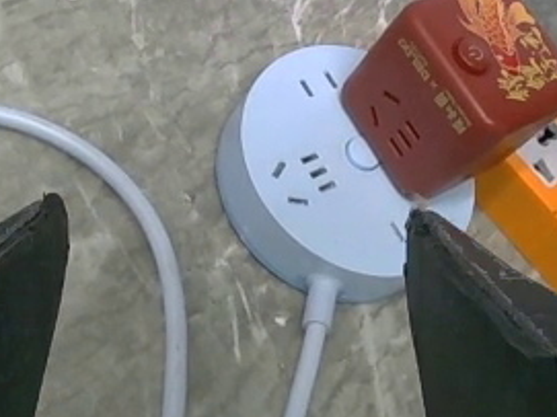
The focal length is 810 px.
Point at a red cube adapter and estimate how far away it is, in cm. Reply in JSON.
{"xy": [463, 77], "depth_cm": 26.7}
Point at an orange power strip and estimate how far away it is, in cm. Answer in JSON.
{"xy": [549, 196], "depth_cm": 33.3}
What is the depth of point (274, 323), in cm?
29.4
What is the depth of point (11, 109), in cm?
29.2
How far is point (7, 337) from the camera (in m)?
0.12
